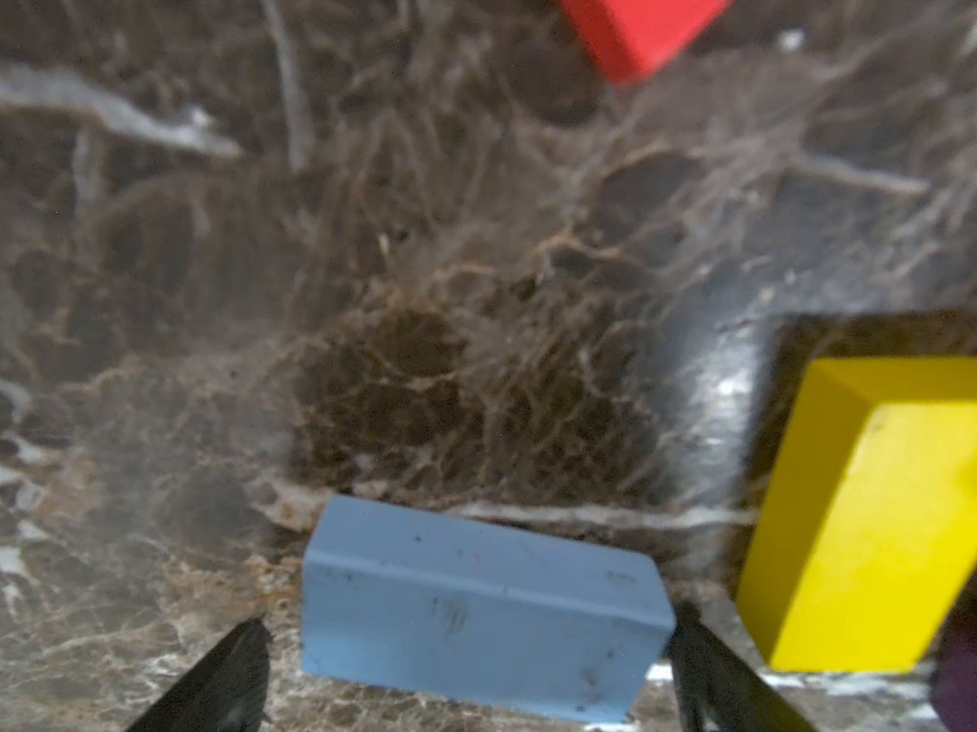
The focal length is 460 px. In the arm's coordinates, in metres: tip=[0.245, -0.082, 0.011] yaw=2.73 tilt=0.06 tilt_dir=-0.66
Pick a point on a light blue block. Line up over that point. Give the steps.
Light blue block: at (449, 606)
Going straight down, the gripper lands at: (471, 646)
Error right in the picture ≈ -0.002 m
Error up in the picture ≈ 0.025 m
Picture right, in the arm's axes = (cos(yaw), sin(yaw)) = (cos(2.73), sin(2.73)) = (-0.916, 0.400)
Picture up, in the arm's axes = (-sin(yaw), cos(yaw)) = (-0.400, -0.916)
Move = error right · picture right + error up · picture up = -0.002 · (-0.916, 0.400) + 0.025 · (-0.400, -0.916) = (-0.008, -0.024) m
Goal = tip + move = (0.245, -0.082) + (-0.008, -0.024) = (0.237, -0.106) m
Distance to move = √((-0.008)² + (-0.024)²) = 0.025 m
Lined up before the move (within 0.02 m)? 0.025 ≥ 0.02, so no
